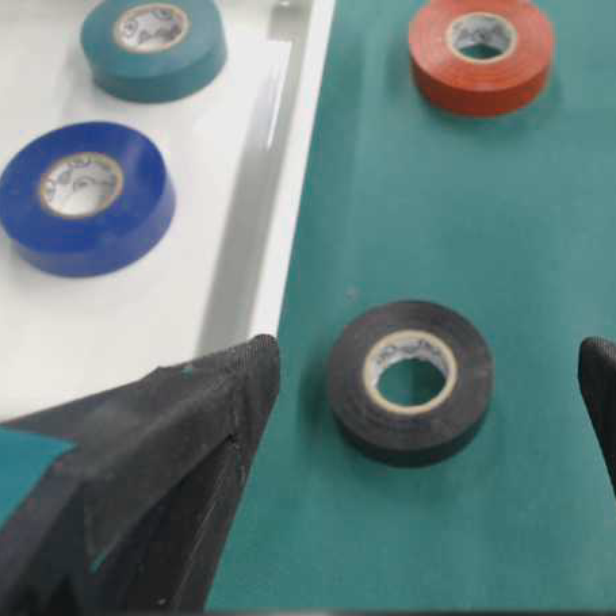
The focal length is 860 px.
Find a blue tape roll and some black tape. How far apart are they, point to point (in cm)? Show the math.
Blue tape roll: at (85, 195), depth ≈ 40.1 cm
Black tape: at (405, 436), depth ≈ 32.5 cm
Gap across the image ≈ 18.1 cm
Depth gap = 40.1 − 32.5 = 7.6 cm
Distance = √(gap across the image² + depth gap²) = √(18.1² + 7.6²) = 19.6 cm
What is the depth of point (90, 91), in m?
0.438
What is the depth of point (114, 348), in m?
0.363
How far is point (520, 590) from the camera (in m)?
0.313
